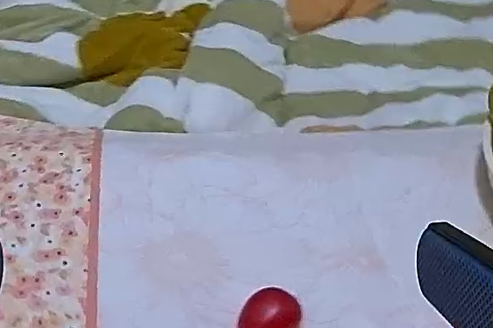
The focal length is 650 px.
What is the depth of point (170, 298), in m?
0.335
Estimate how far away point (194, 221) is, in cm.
38.3
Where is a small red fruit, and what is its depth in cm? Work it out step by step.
Location: (269, 319)
Opposite edges: (237, 321), (301, 321)
Size in pixels = 301 - 237 = 64 px
Actual size ≈ 3.2 cm
Depth = focal length * actual size / size in pixels = 650 * 3.2 / 64 = 32.5 cm
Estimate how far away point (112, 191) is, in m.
0.395
